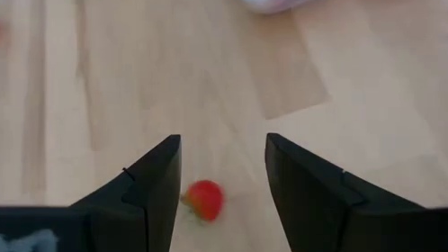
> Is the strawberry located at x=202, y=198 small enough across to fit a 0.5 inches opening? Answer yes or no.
No
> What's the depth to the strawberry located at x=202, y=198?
7.5 inches
